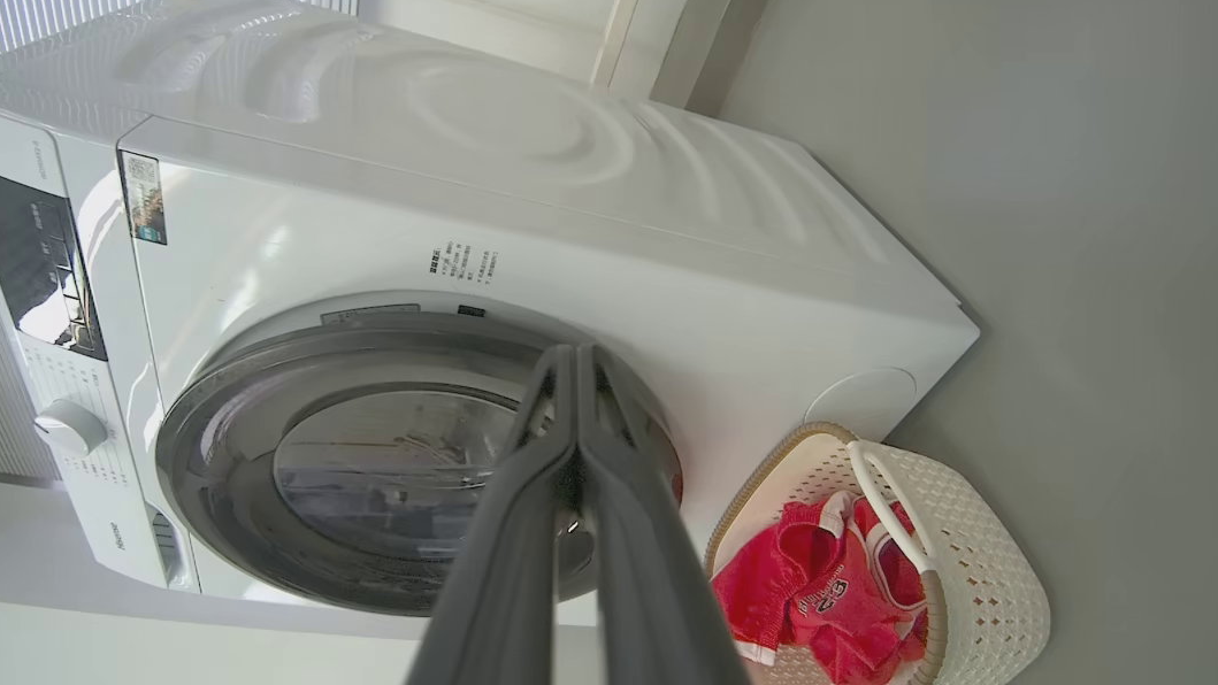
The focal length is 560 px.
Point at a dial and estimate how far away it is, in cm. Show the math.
Location: (69, 428)
Opposite edges: (48, 404), (94, 450)
Apparent size = √((94 - 48)² + (450 - 404)²) = 65 px
Physical size ≈ 5.7 cm
Distance = focal length × physical size / apparent size = 560 × 5.7 / 65 = 49.1 cm
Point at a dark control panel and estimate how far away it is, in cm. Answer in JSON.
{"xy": [37, 261], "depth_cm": 42.4}
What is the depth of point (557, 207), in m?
0.468
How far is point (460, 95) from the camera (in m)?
0.629
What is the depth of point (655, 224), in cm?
48.9
